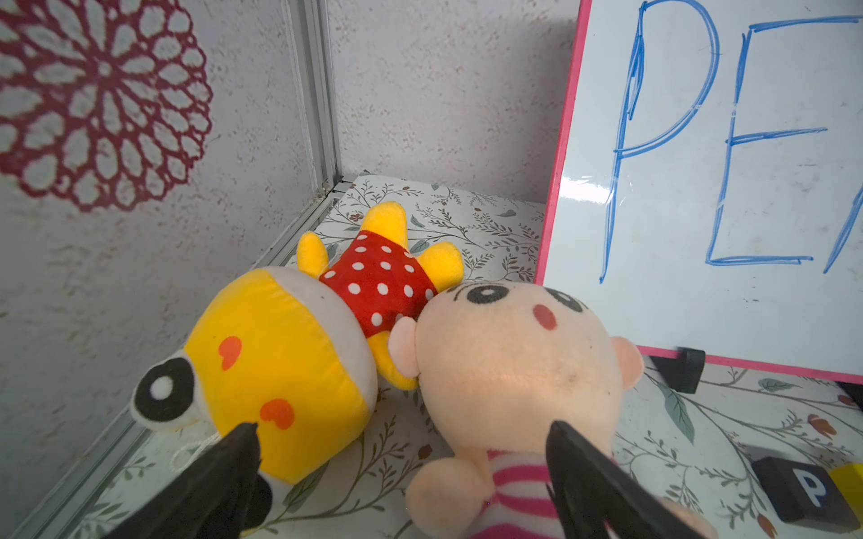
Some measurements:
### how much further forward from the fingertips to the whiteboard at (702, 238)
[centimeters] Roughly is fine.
About 14 centimeters.

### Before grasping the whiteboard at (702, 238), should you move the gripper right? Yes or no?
yes

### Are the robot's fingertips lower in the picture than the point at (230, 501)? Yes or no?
No.

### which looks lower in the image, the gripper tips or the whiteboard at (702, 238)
The gripper tips.

